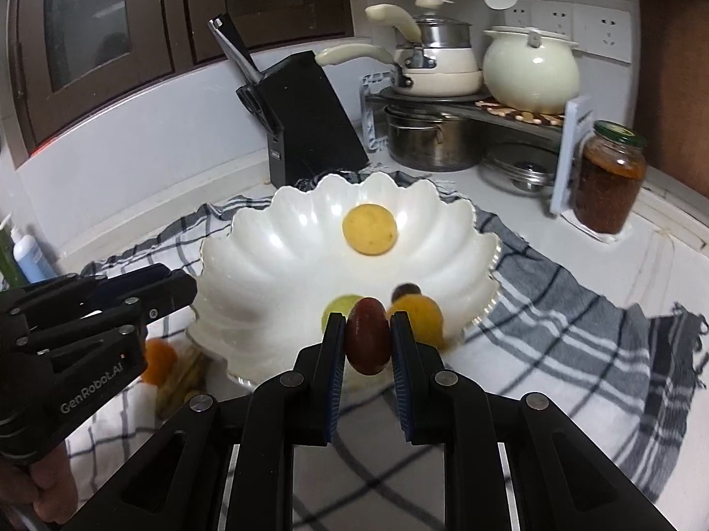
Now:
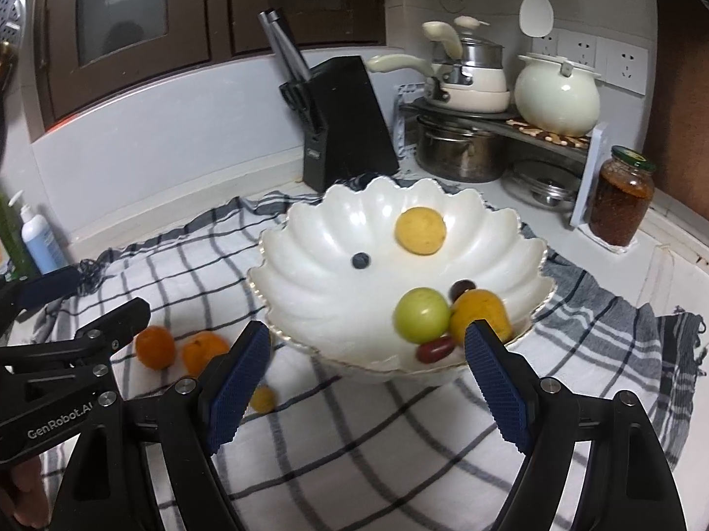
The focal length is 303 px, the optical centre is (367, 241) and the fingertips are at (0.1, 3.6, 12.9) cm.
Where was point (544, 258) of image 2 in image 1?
[497, 256]
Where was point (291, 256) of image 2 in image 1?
[233, 263]
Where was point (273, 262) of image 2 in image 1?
[212, 270]
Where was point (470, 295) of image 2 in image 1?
[405, 301]
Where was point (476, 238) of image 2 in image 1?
[430, 233]
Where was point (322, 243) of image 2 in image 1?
[268, 247]
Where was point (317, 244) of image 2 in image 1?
[263, 249]
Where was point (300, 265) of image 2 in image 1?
[243, 271]
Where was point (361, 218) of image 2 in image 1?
[312, 218]
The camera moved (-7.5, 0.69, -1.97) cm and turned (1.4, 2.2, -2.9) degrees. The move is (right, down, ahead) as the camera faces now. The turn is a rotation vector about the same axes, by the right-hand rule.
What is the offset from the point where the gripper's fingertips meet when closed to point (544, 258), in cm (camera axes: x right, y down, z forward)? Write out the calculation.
In image 1: (497, 256)
Lens distortion: too large to triangulate
Depth by eye ≈ 25.6 cm
Right of the camera ≈ 17.1 cm
Down from the camera ≈ 1.6 cm
Offset = (right, down, depth) - fingertips = (17.1, 1.6, 25.6) - (0.1, 3.6, 12.9) = (17.0, -2.0, 12.7) cm
Between the fingers? no
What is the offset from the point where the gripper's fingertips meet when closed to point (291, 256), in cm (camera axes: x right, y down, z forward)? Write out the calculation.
In image 1: (233, 263)
Lens distortion: too large to triangulate
Depth by eye ≈ 32.0 cm
Right of the camera ≈ -8.2 cm
Down from the camera ≈ 1.6 cm
Offset = (right, down, depth) - fingertips = (-8.2, 1.6, 32.0) - (0.1, 3.6, 12.9) = (-8.3, -2.0, 19.1) cm
Between the fingers? no
